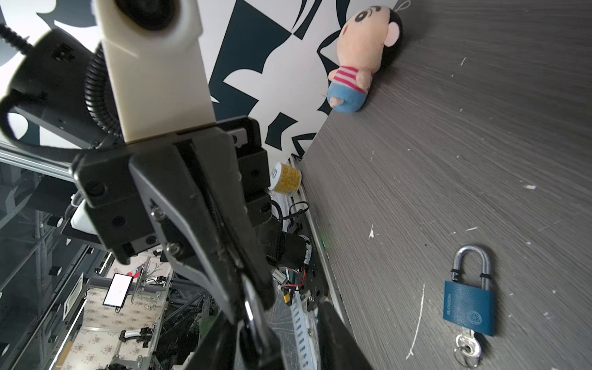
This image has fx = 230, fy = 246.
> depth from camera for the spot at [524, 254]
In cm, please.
21.2 cm
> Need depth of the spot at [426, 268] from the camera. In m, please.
0.277 m
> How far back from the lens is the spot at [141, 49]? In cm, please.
8.3 cm
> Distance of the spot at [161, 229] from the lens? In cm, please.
10.6 cm
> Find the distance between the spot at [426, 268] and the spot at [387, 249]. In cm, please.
5.6 cm
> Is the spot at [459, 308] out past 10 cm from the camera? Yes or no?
Yes
